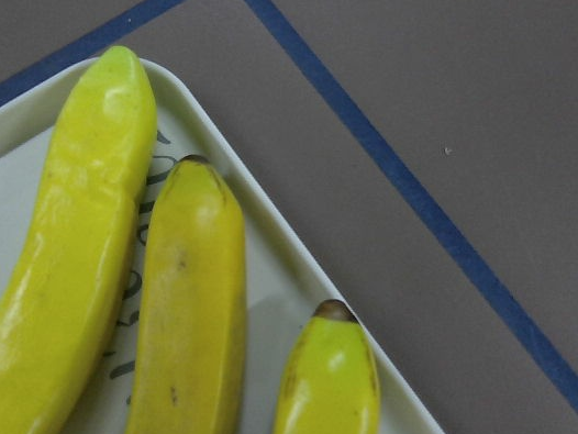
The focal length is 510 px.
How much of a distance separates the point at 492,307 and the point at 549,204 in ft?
0.166

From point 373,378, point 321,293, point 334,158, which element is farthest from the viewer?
point 334,158

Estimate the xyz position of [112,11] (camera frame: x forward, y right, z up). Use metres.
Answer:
(0.220, -0.077, 0.090)

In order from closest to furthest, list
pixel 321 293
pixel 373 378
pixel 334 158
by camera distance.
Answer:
1. pixel 373 378
2. pixel 321 293
3. pixel 334 158

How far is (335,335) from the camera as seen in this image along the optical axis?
6.41 inches

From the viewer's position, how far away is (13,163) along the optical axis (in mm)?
199

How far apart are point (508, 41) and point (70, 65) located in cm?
19.2

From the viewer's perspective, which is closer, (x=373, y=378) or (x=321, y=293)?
(x=373, y=378)

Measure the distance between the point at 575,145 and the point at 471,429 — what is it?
12.5 cm

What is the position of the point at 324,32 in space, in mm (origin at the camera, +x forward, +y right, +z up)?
(225, 16, 82)

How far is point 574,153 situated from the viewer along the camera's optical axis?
0.219 meters

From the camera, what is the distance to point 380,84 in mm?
221

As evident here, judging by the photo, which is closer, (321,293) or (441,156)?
(321,293)

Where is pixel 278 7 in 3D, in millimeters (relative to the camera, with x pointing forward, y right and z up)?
(226, -5, 94)

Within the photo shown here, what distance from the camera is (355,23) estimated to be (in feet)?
0.744

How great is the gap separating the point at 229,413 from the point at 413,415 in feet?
0.223

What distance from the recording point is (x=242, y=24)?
223mm

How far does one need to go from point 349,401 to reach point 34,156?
0.150 meters

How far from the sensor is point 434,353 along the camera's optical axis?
196 mm

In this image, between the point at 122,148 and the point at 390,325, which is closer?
the point at 122,148

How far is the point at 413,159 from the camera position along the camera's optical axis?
21.3cm

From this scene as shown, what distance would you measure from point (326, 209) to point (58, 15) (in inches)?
5.62

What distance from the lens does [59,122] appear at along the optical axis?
0.172 metres
